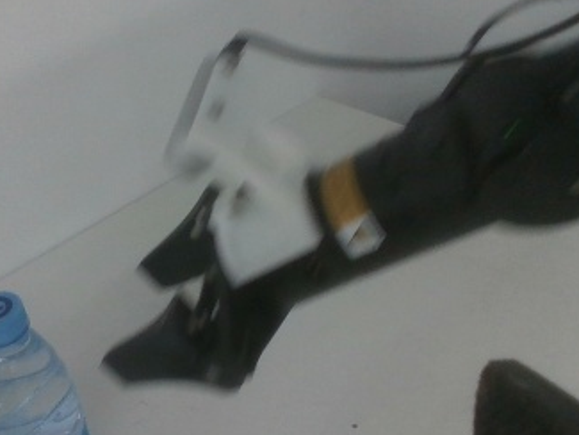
The bottle seen at (31, 423) sits 44.6 centimeters from the camera.
Compared with the surface at (503, 125), the surface at (513, 327) is farther from the lens by 31.7 centimeters.
Depth comparison of the surface at (118, 350) and the surface at (346, 348): the farther is the surface at (346, 348).
In the comparison between the surface at (271, 410) and the surface at (104, 275), the closer to the camera is the surface at (271, 410).
In camera coordinates, the surface at (414, 418) has a depth of 56.4 centimeters.
The bottle seen at (31, 423) and the surface at (513, 327) sit about 36.4 centimeters from each other.
